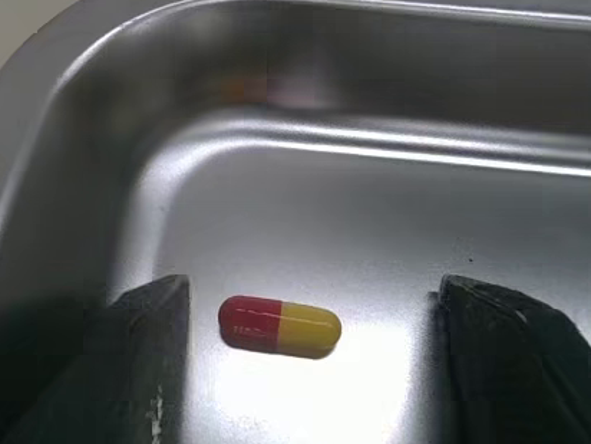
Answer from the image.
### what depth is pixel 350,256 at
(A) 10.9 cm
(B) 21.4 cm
A

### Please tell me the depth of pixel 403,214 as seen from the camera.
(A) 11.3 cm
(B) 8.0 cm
A

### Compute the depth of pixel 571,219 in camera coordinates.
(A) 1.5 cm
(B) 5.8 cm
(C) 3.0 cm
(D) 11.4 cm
D

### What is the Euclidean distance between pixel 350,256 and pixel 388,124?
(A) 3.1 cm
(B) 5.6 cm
A

